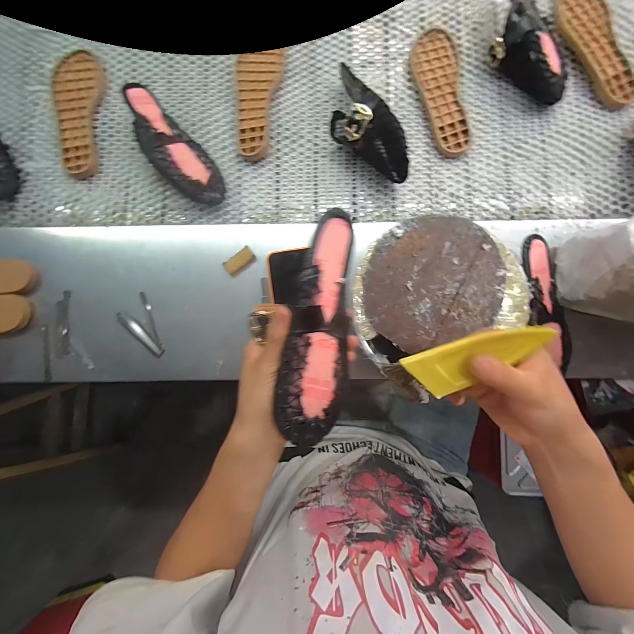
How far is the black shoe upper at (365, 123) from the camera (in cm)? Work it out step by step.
Edge pixels: (340, 63), (403, 182)
True size ≈ 21.2 cm
Apparent size = √((403 - 340)² + (182 - 63)²) = 135 px
Focal length ≈ 280 px
Depth = focal length · true size / apparent size = 280 · 21.2 / 135 = 44.0 cm
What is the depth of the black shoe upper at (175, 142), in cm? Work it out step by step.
Edge pixels: (122, 89), (224, 200)
True size ≈ 24.1 cm
Apparent size = √((224 - 122)² + (200 - 89)²) = 151 px
Depth = focal length · true size / apparent size = 280 · 24.1 / 151 = 44.7 cm
